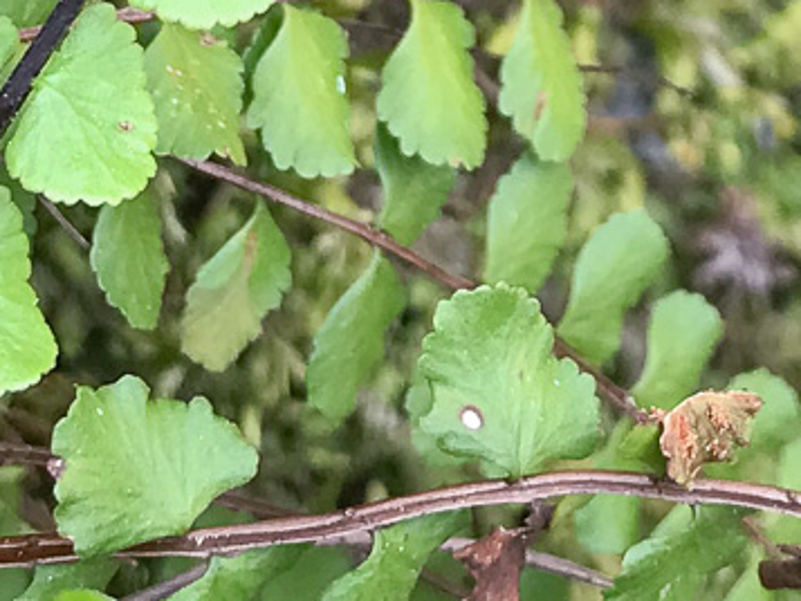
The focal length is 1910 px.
Prompt: Distance of point (x=476, y=359) from the lens in m?
Response: 0.07 m

Prompt: Estimate the distance that separates point (x=378, y=481) and point (x=476, y=359). Give it in m.
Response: 0.03 m

Prompt: Estimate the distance between the camera and the brown twig near (x=413, y=261). Give it in m.
Response: 0.08 m

Prompt: In this photo, does the curled dry leaf near (x=705, y=431) lie less than 0.12 m from the point the shot was taken from?
Response: yes

Prompt: If I drew a straight line from the brown twig near (x=413, y=261) to point (x=113, y=68), how long would it be in m?
Response: 0.02 m

Prompt: Determine whether point (x=402, y=75) is located at a distance greater than 0.1 m from the camera.
Response: no

Prompt: How much is the distance from point (x=402, y=75) to the curled dry leaf near (x=705, y=431) in m?
Response: 0.02 m

Prompt: Range to point (x=378, y=481) in m?
Response: 0.09 m

